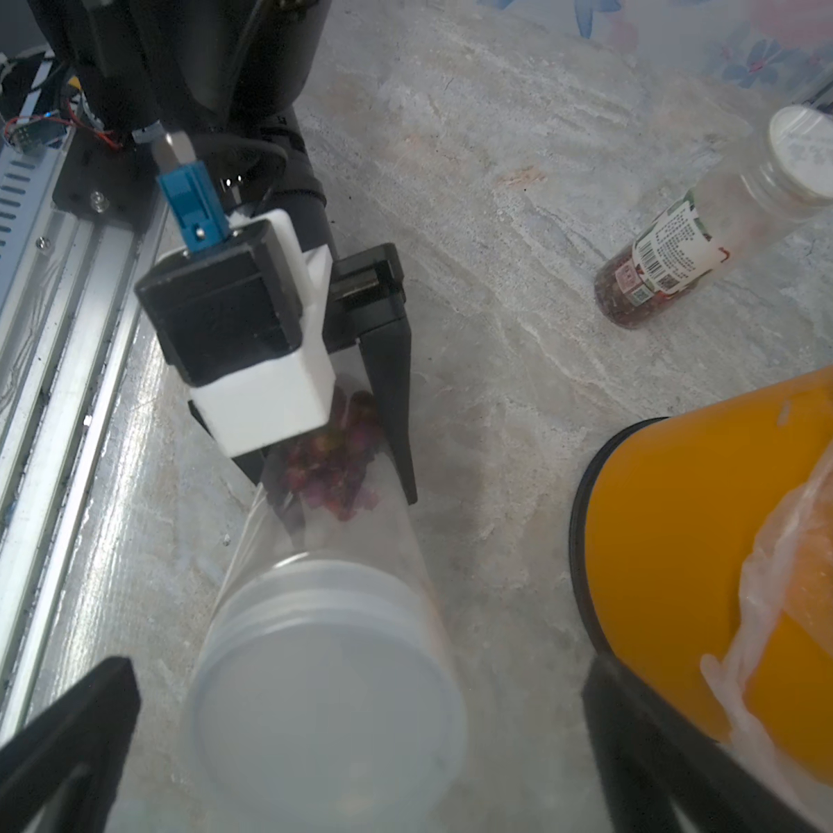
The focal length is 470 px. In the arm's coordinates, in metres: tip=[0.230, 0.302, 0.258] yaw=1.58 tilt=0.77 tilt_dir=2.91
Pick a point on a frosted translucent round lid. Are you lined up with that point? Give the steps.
Frosted translucent round lid: pixel (809, 143)
Spot straight below the gripper: (291, 595)
Offset right in the picture ≈ 0.293 m
Offset up in the picture ≈ 0.255 m
Picture right, in the arm's axes = (cos(yaw), sin(yaw)) = (cos(1.58), sin(1.58)) = (-0.009, 1.000)
Picture up, in the arm's axes = (-sin(yaw), cos(yaw)) = (-1.000, -0.009)
Move = offset right × picture right + offset up × picture up = 0.293 × (-0.009, 1.000) + 0.255 × (-1.000, -0.009) = (-0.258, 0.291) m
Target = tip + move = (0.230, 0.302) + (-0.258, 0.291) = (-0.028, 0.593) m
Length of the move = √((-0.258)² + 0.291²) = 0.389 m
Lined up (within 0.02 m)? 0.389 ≥ 0.02, so no
